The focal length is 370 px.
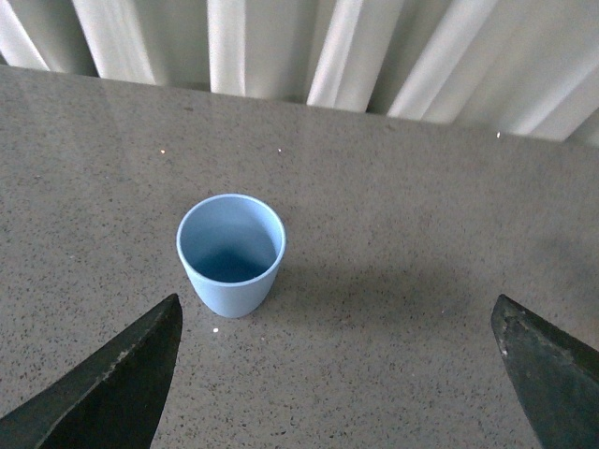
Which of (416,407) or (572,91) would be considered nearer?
(416,407)

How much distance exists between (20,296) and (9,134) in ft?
0.697

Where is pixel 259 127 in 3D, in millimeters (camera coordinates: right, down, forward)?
(-52, -134, 490)

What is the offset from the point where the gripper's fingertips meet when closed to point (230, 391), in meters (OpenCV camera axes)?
(-0.067, 0.114, 0.210)

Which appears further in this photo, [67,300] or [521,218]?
[521,218]

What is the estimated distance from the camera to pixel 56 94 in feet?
1.552

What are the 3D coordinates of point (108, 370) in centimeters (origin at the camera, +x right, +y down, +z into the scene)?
(-3.6, 2.6, 7.0)

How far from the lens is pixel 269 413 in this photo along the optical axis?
306 mm

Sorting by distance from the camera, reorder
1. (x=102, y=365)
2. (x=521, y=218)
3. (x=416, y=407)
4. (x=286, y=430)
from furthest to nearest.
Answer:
(x=521, y=218) → (x=416, y=407) → (x=286, y=430) → (x=102, y=365)

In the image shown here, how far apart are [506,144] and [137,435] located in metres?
0.601

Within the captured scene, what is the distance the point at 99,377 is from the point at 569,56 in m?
0.598

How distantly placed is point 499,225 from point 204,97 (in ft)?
1.368

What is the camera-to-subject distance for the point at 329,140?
49.5 centimetres

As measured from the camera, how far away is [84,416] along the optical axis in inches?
2.42

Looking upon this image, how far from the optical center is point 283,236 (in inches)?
10.84

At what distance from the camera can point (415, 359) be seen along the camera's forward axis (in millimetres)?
347

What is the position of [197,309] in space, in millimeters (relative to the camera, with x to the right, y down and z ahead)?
(-95, 73, 346)

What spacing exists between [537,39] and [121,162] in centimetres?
52.3

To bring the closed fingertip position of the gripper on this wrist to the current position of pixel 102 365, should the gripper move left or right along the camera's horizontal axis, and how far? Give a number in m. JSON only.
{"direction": "left", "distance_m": 0.047}

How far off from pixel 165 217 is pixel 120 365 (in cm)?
34.3

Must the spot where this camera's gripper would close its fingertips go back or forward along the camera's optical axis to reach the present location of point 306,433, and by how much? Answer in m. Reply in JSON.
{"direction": "forward", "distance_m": 0.200}

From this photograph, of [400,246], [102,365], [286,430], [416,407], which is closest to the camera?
[102,365]

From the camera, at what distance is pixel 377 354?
0.345 meters

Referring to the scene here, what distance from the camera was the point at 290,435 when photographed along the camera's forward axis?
29.9 cm

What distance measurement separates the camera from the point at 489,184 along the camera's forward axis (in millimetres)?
493

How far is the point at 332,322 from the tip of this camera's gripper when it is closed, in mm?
265

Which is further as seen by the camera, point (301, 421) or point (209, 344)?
point (209, 344)
